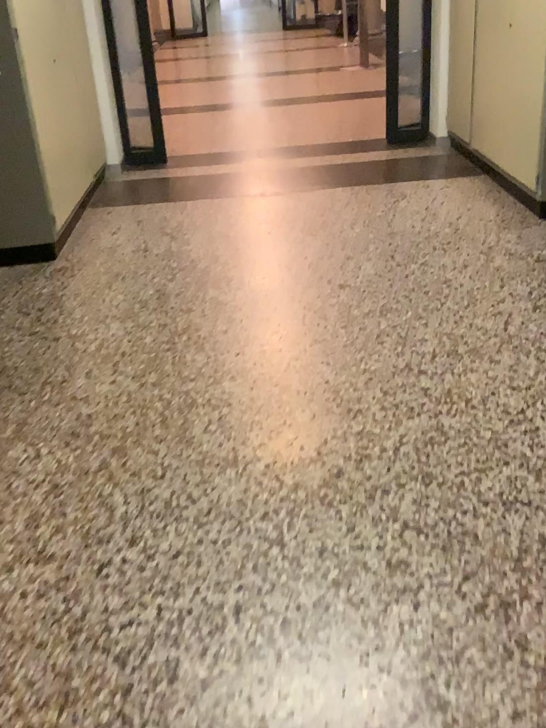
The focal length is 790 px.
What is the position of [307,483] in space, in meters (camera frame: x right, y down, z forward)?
(0.10, 0.35, 2.34)

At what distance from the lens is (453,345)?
3.10 m

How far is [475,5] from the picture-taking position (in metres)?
4.96

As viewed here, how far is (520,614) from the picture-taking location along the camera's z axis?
5.97 feet

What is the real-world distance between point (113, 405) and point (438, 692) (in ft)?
5.28

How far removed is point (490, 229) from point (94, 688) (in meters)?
3.43

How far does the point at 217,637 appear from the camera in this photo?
182 centimetres

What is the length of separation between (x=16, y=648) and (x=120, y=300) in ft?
7.20

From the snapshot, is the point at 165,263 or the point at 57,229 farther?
the point at 57,229

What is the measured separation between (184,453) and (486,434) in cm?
96

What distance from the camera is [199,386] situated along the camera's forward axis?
2945 mm

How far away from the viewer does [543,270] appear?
3.76 metres

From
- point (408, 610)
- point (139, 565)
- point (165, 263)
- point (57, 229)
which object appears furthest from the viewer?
point (57, 229)

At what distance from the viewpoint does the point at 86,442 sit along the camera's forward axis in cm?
263

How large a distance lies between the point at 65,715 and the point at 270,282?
2.54 m

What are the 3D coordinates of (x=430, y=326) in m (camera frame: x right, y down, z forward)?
(0.65, -0.15, 3.28)

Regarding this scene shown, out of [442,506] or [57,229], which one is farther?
[57,229]

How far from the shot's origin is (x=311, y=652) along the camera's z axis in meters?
1.76

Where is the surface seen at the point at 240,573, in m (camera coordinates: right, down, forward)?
(-0.08, 0.53, 2.01)

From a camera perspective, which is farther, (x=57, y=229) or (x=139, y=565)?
(x=57, y=229)

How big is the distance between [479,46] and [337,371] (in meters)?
3.01

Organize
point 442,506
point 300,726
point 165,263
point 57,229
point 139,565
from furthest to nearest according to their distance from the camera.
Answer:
point 57,229 > point 165,263 > point 442,506 > point 139,565 > point 300,726

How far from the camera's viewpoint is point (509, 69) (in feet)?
14.7
